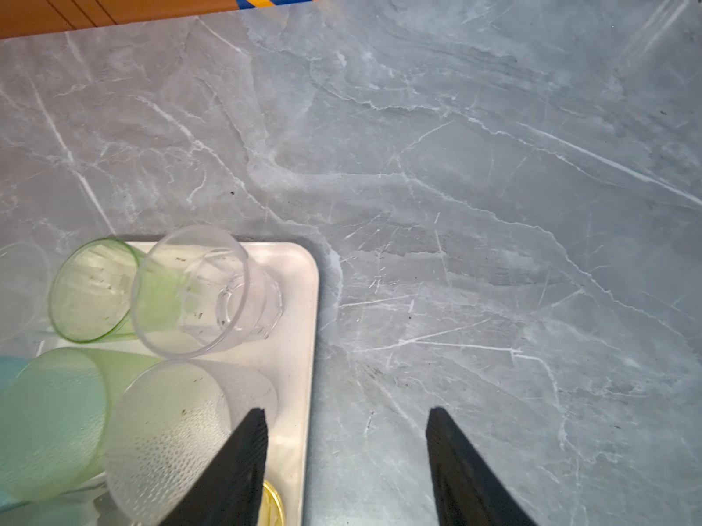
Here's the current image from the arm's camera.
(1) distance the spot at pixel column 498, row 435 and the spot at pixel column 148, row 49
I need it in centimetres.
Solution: Around 58.3 centimetres
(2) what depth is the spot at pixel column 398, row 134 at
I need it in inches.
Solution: Around 12.3 inches
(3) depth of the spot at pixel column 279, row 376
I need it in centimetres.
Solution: Around 26.2 centimetres
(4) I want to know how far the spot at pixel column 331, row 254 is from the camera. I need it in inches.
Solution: Around 11.3 inches
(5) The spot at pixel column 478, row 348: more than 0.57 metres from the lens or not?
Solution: No
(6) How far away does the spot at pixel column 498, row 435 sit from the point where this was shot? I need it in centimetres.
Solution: Around 23.2 centimetres
